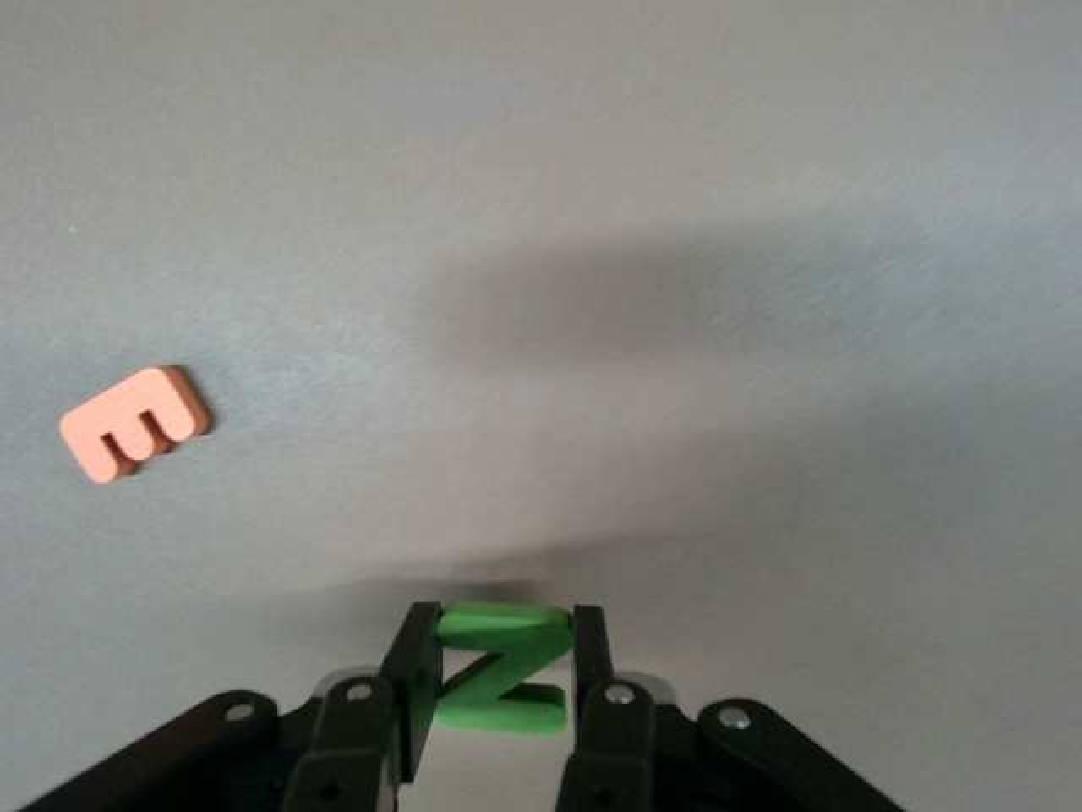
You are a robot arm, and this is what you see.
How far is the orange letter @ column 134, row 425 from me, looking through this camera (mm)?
About 165 millimetres from the camera.
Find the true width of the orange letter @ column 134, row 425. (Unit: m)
About 0.020 metres across.
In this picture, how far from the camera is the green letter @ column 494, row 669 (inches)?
I'd estimate 6.0 inches.
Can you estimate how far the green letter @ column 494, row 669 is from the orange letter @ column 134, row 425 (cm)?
It's about 10.9 centimetres.
